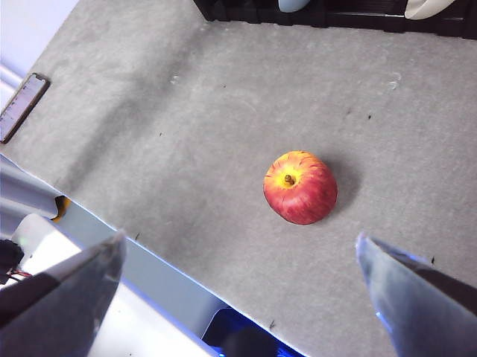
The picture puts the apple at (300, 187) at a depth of 12.5 inches.
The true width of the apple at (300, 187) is 2.9 inches.
